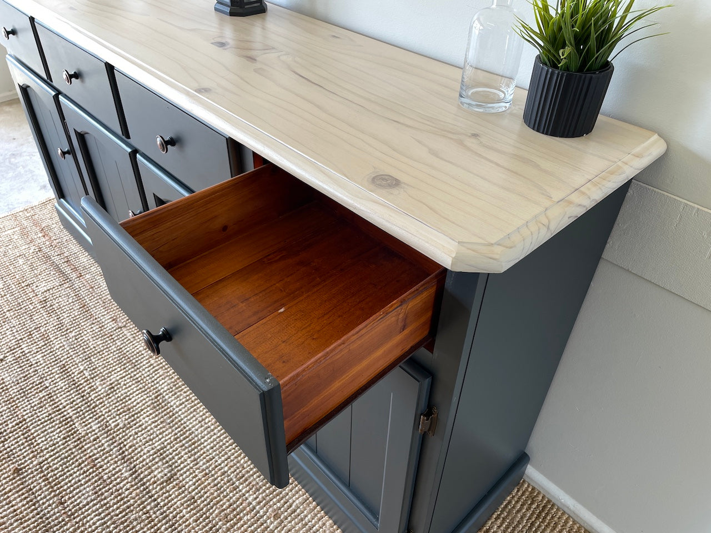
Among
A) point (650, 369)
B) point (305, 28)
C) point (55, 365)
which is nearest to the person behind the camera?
point (650, 369)

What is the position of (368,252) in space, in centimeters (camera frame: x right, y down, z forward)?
(2, -2, 79)

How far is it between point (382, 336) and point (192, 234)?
0.32 m

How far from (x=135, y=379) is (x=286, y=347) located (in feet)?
3.01

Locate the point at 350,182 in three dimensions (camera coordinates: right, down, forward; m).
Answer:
(-0.01, -0.09, 0.57)

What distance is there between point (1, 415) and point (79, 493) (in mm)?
335

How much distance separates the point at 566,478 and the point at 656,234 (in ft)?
2.03

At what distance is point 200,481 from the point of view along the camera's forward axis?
120 centimetres

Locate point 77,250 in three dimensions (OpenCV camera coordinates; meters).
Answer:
(-0.94, -0.05, 1.81)

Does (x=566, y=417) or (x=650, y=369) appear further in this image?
(x=566, y=417)

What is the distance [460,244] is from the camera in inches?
19.2

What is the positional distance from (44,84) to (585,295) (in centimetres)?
137

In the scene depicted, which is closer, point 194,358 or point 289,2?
point 194,358

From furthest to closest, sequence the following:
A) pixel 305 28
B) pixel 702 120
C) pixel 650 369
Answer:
pixel 305 28, pixel 650 369, pixel 702 120

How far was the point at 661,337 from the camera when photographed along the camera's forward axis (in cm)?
83

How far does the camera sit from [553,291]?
76cm

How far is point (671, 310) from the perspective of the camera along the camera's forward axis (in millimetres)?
801

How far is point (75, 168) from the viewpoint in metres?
1.48

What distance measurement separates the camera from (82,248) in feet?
5.95

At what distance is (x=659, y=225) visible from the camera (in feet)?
2.45

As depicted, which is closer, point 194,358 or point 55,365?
point 194,358

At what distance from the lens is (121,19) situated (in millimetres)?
1051

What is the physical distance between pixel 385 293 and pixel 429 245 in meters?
0.24
